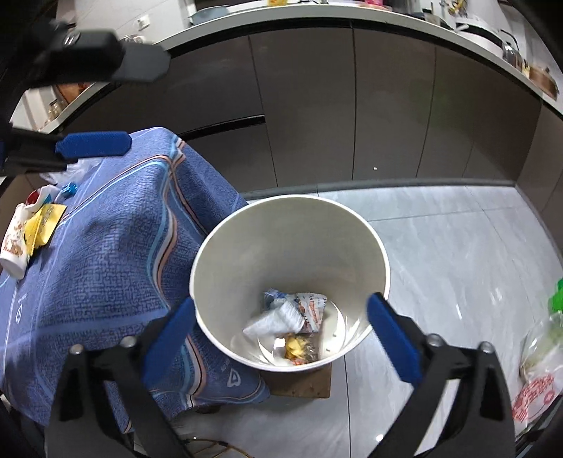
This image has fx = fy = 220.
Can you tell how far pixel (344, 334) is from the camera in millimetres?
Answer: Roughly 349 millimetres from the viewpoint.
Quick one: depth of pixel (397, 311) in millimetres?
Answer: Estimated at 582 millimetres.
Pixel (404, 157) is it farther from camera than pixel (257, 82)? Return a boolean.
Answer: True
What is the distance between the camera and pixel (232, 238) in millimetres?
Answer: Roughly 263 millimetres.
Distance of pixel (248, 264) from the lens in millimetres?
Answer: Approximately 309 millimetres.
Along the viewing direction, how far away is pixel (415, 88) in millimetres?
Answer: Estimated at 557 millimetres.
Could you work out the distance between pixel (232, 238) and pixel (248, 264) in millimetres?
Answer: Looks like 62 millimetres.
